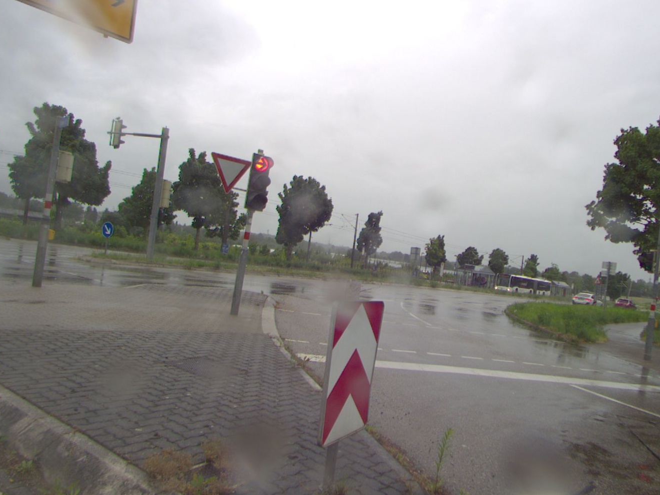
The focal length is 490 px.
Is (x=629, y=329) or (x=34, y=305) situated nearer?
(x=34, y=305)

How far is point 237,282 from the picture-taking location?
19390 mm

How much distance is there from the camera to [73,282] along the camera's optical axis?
1288 cm

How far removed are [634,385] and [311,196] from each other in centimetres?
4298

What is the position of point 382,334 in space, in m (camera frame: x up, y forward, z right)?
(-1.89, 10.99, 1.19)

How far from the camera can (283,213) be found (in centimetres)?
5146

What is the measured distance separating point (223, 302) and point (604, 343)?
11.8 meters

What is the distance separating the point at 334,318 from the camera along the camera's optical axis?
1264 cm

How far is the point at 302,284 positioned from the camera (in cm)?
2304

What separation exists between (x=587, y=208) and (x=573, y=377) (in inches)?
535

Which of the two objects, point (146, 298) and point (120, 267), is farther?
point (120, 267)

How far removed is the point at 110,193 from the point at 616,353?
38.4 metres

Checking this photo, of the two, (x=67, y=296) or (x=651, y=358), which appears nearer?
(x=67, y=296)

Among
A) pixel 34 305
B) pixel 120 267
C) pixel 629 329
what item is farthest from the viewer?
pixel 629 329

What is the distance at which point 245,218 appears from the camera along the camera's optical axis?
63.9 meters

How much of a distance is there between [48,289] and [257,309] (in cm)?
429

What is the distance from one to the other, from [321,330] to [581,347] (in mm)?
9476

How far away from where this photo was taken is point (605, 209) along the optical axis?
19403 mm

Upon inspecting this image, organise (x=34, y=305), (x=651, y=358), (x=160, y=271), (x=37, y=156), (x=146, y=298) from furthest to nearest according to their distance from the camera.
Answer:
(x=37, y=156), (x=160, y=271), (x=651, y=358), (x=146, y=298), (x=34, y=305)

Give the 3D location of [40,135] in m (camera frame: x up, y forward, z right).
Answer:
(7.98, 39.42, -21.40)

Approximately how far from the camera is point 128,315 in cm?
871

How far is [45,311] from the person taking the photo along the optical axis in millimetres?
8096

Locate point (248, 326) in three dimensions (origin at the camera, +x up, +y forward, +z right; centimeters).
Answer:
(-143, 936, -150)
